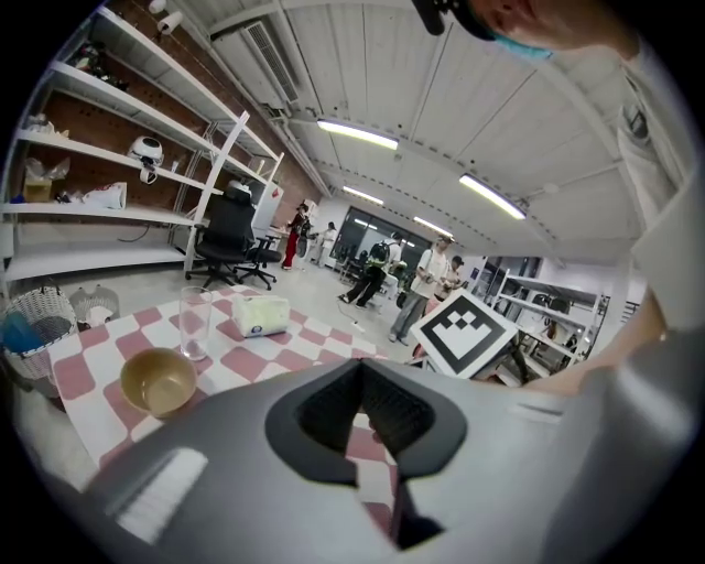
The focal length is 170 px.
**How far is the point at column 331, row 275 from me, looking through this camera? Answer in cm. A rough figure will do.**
476 cm

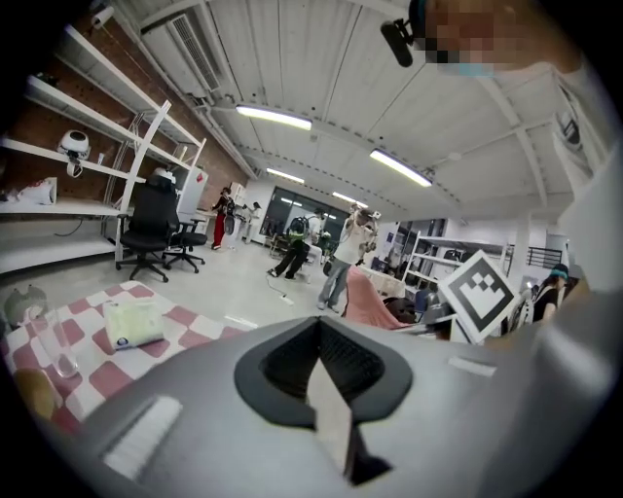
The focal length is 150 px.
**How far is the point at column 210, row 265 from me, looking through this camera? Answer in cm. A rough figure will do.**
212 cm

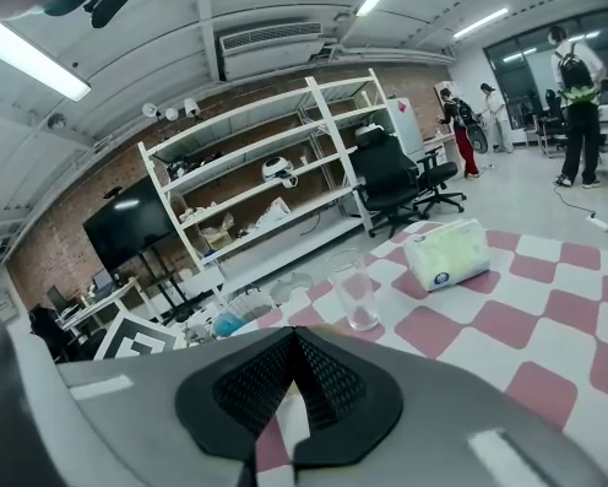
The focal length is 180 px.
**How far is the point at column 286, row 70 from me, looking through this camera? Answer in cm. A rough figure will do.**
198 cm

